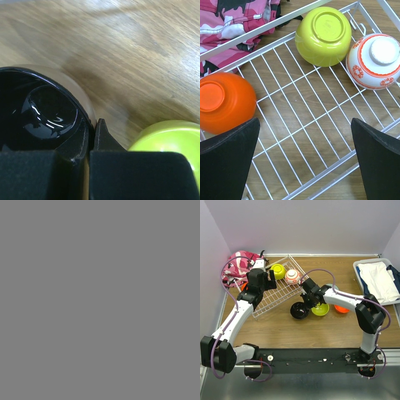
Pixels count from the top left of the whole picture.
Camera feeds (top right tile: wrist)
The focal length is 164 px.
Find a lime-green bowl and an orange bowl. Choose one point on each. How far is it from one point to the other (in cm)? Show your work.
Lime-green bowl: at (323, 35), depth ≈ 27.9 cm
Orange bowl: at (221, 102), depth ≈ 23.9 cm
Offset in the image plane ≈ 19.2 cm
Depth offset = 27.9 − 23.9 = 4.0 cm
Distance = √(offset in the image plane² + depth offset²) = √(19.2² + 4.0²) = 19.6 cm
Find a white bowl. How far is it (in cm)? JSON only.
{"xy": [375, 62], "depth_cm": 27.9}
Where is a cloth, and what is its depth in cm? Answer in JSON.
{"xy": [219, 21], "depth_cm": 34.0}
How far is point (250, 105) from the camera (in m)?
0.277
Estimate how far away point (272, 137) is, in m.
0.332
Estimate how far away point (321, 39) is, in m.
0.276
